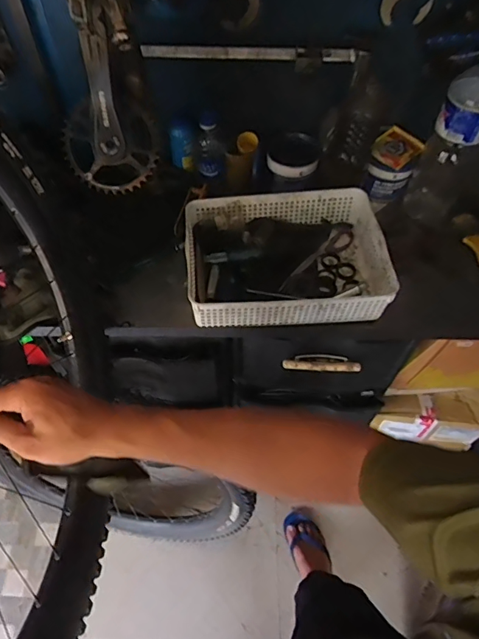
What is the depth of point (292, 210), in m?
0.77
